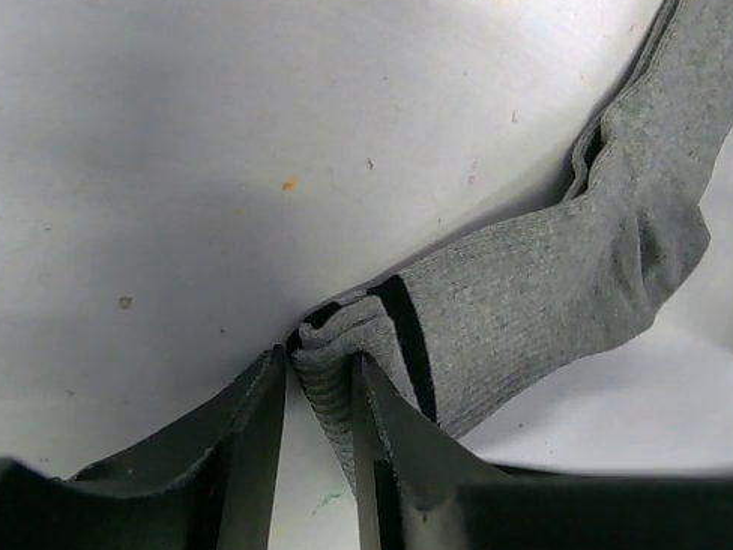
Could you work out the distance between the surface at (x=344, y=113) and the surface at (x=104, y=215)? (Unit: inches) Format: JSON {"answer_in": 2.2}
Distance from the surface at (x=9, y=278) to the surface at (x=147, y=129)? (Unit: inches) Format: JSON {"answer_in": 1.5}
Say the depth of the surface at (x=147, y=129). (Unit: inches) Format: JSON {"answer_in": 4.3}
Can you tell me whether the surface at (x=467, y=359) or the surface at (x=9, y=278) is closer to the camera? Format: JSON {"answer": "surface at (x=9, y=278)"}
Calculate the distance from the surface at (x=550, y=119) to the surface at (x=573, y=230). (Unit: inches) Format: JSON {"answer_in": 1.5}
For this image, determine the depth of the surface at (x=550, y=119). (Unit: inches) Format: JSON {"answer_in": 6.9}
